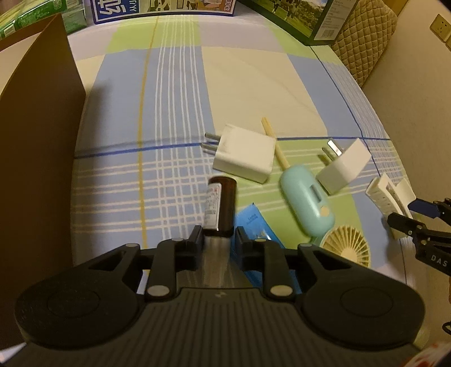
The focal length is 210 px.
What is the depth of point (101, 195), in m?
0.168
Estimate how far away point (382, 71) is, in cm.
58.4
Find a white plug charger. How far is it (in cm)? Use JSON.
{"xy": [245, 157], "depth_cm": 17.9}
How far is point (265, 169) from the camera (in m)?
0.178
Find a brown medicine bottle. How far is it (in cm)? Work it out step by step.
Position in the image: (221, 204)
Edges: (217, 236), (224, 176)
Size in pixels = √((224 − 217)² + (236 − 176)²) = 60 px
Real size ≈ 4.5 cm
Distance from the camera = focal length × real size ÷ size in pixels = 210 × 4.5 ÷ 60 = 15.8 cm
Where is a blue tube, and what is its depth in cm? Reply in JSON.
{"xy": [256, 225], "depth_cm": 17.6}
